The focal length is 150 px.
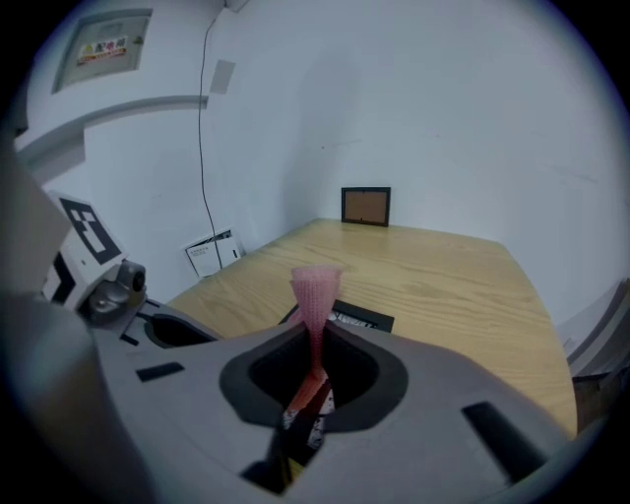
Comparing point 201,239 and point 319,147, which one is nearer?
point 319,147

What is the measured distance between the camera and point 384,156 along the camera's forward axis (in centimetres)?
33.6

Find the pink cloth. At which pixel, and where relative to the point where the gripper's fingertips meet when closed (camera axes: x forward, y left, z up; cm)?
(315, 288), offset (-0.7, -0.6, 2.5)

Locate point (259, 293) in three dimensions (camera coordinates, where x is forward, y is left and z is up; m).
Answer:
(0.224, 0.091, -0.072)

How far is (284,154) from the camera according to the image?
1.695 ft

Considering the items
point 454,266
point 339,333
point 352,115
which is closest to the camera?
point 339,333

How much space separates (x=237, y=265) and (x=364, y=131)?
0.475m

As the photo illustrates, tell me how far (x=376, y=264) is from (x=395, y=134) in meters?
0.334

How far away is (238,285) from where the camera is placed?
0.806 ft

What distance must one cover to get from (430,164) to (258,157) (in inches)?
26.60

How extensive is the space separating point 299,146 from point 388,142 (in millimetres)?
304

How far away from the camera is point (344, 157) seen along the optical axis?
1.318ft

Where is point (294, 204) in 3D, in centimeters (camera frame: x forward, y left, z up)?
(59.2, 8.8, 18.3)

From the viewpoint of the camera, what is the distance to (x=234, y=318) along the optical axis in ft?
0.593

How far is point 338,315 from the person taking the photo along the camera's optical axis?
160 millimetres

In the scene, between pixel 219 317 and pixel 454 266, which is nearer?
pixel 219 317

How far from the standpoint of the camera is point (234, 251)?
29.63 inches

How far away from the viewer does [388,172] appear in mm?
351
